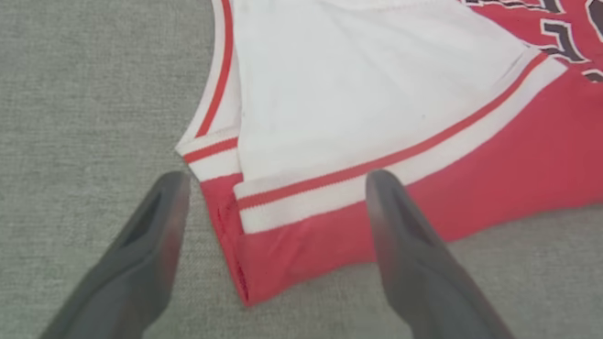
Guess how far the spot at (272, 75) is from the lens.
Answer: ~178 mm
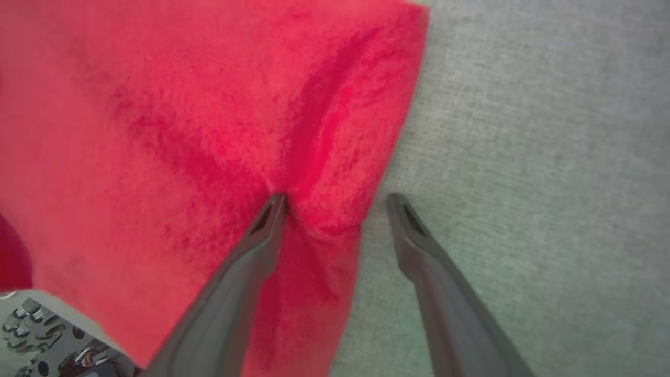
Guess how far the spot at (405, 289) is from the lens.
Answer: ~100 mm
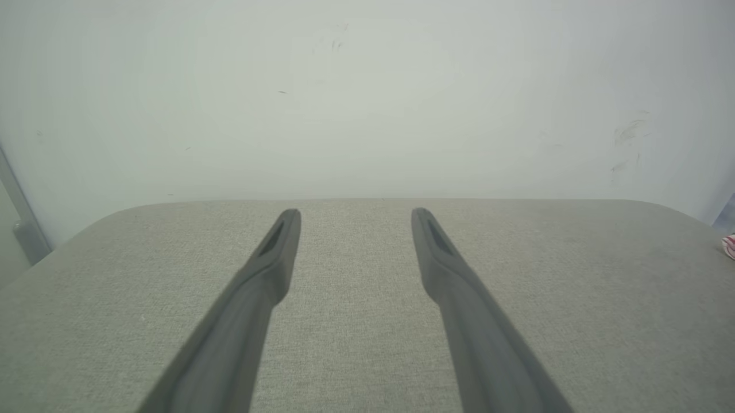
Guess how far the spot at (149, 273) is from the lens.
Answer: ~302 mm
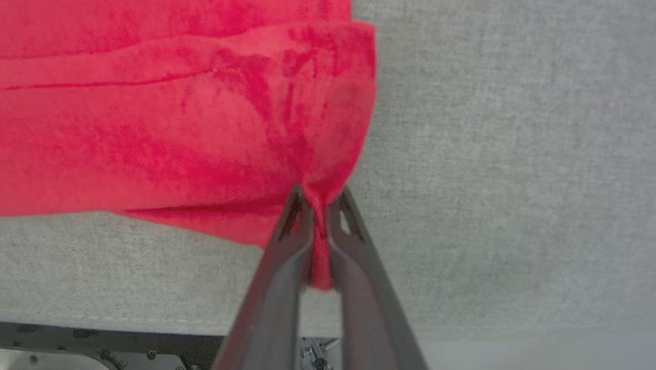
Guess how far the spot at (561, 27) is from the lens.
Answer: ~126 mm
